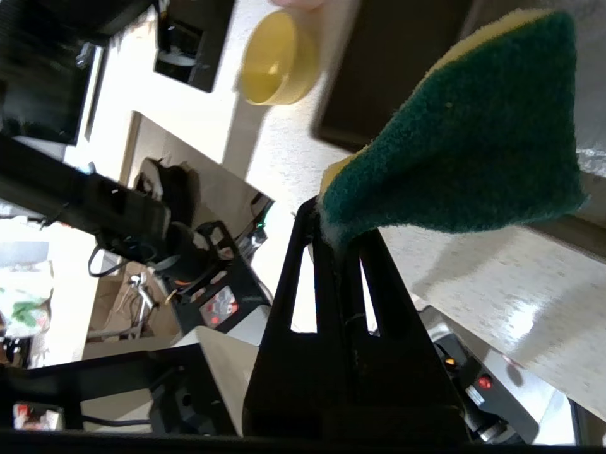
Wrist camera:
[request] What's the distance to the spot at (x=543, y=316) from the camera position? Report lengths in centimetres.
[reply] 31.1 centimeters
[request] I need to know which is nearer the camera, the spot at (x=43, y=314) or the spot at (x=549, y=373).
[reply] the spot at (x=549, y=373)
[request] Is the spot at (x=470, y=302) less than 90 centimeters out from the lens? (yes/no)
[reply] yes
[request] What is the depth value of the spot at (x=16, y=291)? Report lengths in centimetres.
[reply] 151.6 centimeters
[request] Please report the distance between the lens and the spot at (x=399, y=65). Report lengths in centimetres.
[reply] 58.2 centimeters
[request] Please determine how far apart the spot at (x=91, y=189) and the spot at (x=43, y=314) are. Report lengths in centimetres.
[reply] 136.0 centimeters
